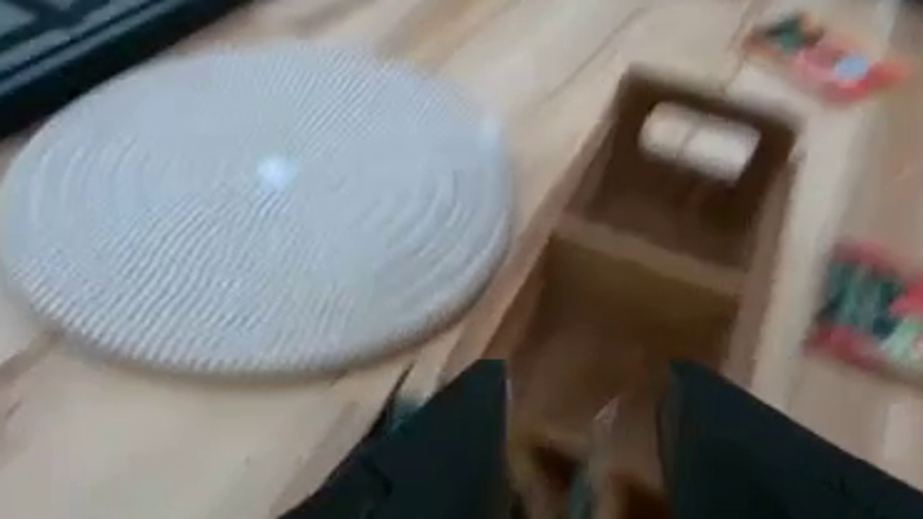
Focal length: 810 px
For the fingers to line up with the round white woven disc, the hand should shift 0.110 m to the left.
